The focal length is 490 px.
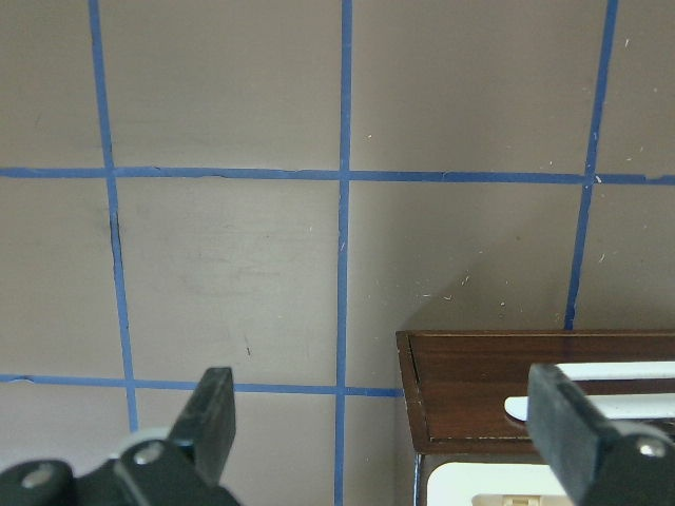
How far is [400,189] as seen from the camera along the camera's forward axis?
0.491m

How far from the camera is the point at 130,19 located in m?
0.464

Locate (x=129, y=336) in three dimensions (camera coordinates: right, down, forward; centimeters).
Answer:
(-23.7, 9.3, 54.0)

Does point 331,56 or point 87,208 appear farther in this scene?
point 87,208

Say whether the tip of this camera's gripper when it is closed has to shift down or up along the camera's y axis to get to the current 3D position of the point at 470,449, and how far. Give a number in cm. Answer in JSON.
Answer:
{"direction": "down", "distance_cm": 9.3}

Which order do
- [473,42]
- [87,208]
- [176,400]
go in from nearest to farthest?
[473,42] < [87,208] < [176,400]

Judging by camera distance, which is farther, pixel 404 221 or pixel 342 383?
pixel 342 383

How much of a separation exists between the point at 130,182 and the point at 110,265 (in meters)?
0.092

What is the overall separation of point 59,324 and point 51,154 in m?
0.184

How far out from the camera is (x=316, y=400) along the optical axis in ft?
1.794

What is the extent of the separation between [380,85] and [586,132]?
0.203m

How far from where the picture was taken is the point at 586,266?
0.501 metres

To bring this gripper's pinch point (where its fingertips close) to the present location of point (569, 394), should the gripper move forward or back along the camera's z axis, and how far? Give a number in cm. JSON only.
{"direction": "back", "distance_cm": 3.9}

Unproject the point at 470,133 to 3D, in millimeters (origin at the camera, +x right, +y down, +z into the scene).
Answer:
(121, -115, 475)

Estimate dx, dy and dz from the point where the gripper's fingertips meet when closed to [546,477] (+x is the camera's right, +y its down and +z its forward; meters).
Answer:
(0.115, 0.103, 0.150)

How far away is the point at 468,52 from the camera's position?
459 millimetres

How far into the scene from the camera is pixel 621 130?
0.469 meters

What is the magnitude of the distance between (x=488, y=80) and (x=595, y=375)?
0.278 metres

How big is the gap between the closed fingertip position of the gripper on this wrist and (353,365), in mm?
386

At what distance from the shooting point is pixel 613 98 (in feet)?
1.518

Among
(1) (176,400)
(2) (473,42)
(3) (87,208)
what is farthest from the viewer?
(1) (176,400)

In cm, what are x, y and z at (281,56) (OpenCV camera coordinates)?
(-6.1, -18.6, 46.6)

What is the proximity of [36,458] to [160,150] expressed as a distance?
0.401m

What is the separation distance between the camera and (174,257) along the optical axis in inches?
20.35

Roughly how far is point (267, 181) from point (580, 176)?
0.308 m

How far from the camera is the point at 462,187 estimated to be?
1.600 ft

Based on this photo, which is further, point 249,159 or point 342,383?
point 342,383
